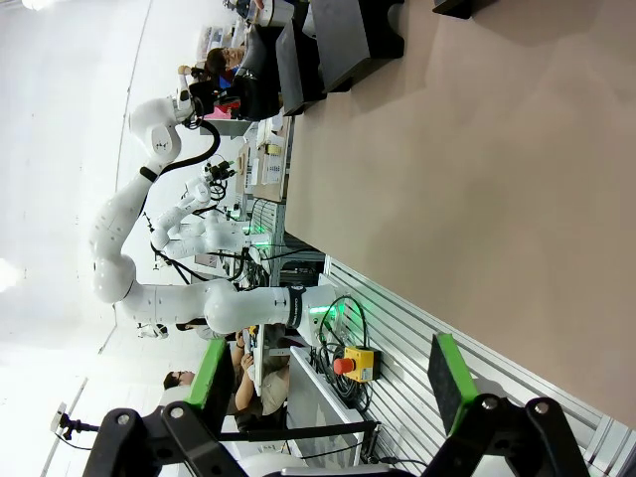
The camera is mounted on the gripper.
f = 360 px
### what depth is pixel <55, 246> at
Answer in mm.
The depth is 4011mm.

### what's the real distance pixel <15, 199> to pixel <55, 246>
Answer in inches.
roughly 37.7in

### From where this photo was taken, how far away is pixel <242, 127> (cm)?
The camera is 254.4cm from pixel <242, 127>.

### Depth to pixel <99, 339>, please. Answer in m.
Depth: 4.058m.

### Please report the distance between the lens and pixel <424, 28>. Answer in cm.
Pixel <424, 28> sits about 46.4cm away.

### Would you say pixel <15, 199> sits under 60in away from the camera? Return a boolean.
false

